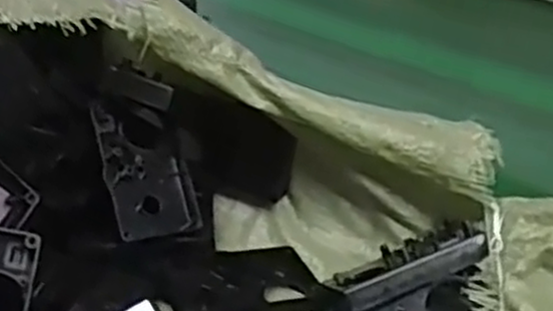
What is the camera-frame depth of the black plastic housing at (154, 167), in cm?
55.5
